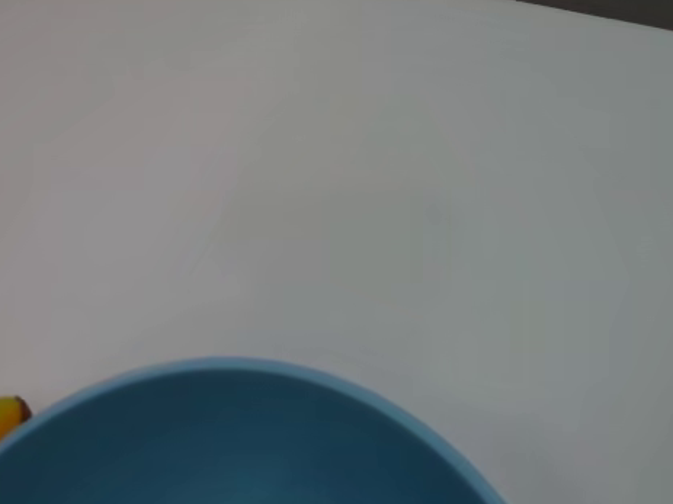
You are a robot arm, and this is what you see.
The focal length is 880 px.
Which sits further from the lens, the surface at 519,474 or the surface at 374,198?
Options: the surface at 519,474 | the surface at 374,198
the surface at 374,198
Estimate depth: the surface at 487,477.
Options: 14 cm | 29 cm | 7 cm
29 cm
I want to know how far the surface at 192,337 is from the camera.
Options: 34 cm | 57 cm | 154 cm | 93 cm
34 cm
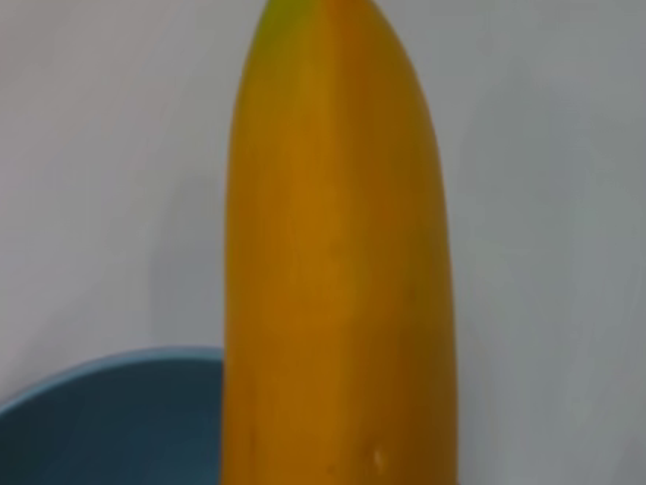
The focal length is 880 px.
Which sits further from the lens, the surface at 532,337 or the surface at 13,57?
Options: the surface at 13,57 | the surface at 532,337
the surface at 13,57
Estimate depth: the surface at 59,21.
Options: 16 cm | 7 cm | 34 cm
34 cm
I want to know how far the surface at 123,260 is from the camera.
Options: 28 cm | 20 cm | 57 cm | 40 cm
28 cm
